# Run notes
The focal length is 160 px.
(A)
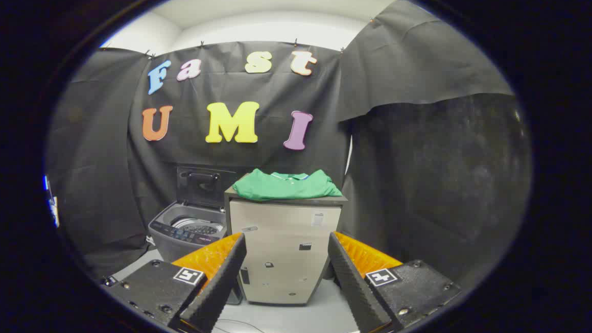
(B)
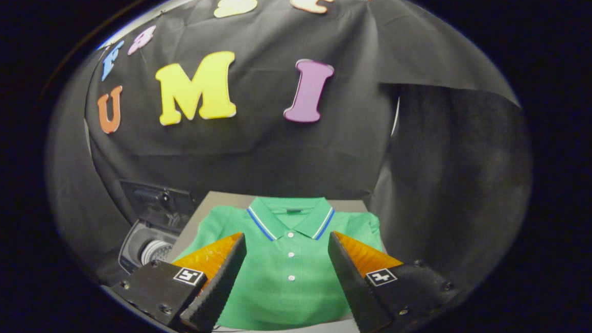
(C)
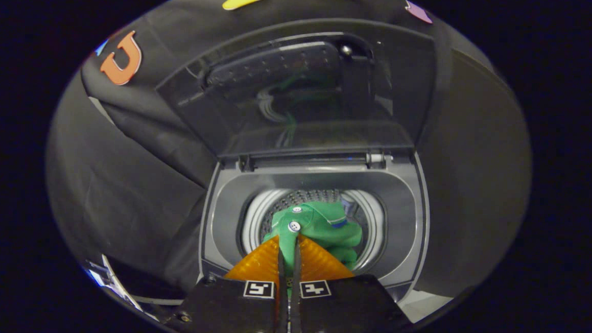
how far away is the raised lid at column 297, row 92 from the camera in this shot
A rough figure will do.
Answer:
about 17 cm
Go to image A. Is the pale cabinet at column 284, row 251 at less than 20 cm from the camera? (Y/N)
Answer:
N
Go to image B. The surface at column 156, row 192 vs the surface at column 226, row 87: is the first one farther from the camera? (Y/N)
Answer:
N
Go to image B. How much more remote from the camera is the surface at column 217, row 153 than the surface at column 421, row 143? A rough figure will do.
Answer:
about 20 cm
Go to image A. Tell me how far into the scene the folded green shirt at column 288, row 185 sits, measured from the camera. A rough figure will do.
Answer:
about 54 cm
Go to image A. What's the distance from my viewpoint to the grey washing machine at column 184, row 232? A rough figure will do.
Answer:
about 50 cm
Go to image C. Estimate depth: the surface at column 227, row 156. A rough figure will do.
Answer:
about 27 cm
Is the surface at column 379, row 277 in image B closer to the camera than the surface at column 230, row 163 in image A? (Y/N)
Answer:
Y
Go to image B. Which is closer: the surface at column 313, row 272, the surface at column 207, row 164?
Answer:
the surface at column 313, row 272
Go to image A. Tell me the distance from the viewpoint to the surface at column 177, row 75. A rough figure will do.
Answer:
about 86 cm
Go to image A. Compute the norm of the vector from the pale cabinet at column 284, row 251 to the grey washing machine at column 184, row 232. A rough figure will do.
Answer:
about 41 cm
